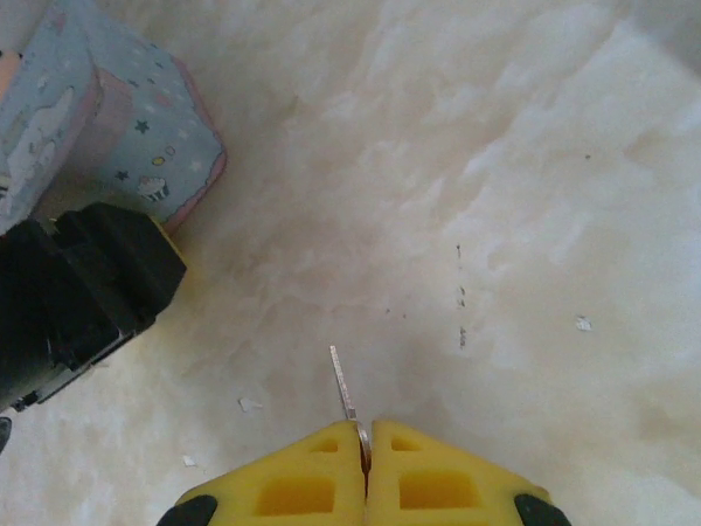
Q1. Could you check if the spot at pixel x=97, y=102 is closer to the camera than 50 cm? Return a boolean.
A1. True

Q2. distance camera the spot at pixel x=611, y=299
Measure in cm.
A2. 13.8

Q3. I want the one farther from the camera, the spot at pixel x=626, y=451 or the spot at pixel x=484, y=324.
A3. spot at pixel x=484, y=324

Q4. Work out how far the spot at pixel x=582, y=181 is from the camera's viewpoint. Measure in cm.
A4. 15.0

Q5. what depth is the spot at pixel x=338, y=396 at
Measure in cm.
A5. 19.0

